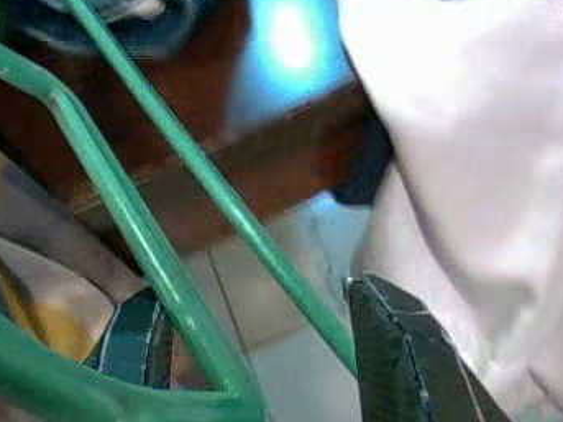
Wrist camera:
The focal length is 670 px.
farther from camera (point (473, 248) vs point (406, 307)) ... point (473, 248)
range to point (489, 363) ... 11.2 in
camera distance point (427, 160) minus point (145, 296) ... 6.1 in
camera-to-point (416, 91) distance ... 10.1 in
point (468, 186) depth (from camera) ... 10.0 in
dist point (145, 296) to point (468, 186) ... 7.0 in
